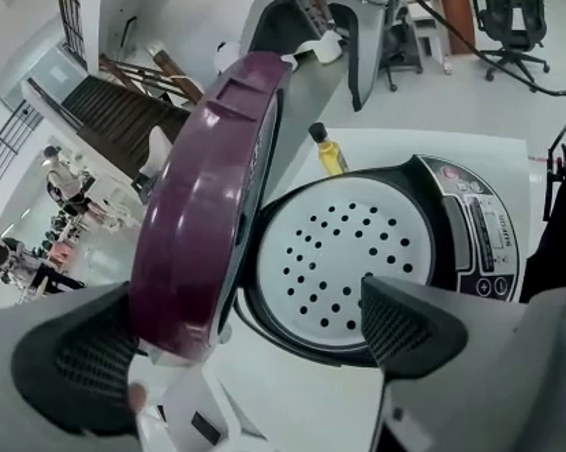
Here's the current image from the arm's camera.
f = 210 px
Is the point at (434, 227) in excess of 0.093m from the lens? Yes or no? yes
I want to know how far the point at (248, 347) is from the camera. 0.46m
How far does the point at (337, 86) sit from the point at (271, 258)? 1.95m
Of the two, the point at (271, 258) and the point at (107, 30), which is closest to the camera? the point at (271, 258)
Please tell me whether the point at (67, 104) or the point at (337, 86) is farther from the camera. the point at (67, 104)
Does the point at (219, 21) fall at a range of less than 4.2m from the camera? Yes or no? yes
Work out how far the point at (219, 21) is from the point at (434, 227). 3.68m
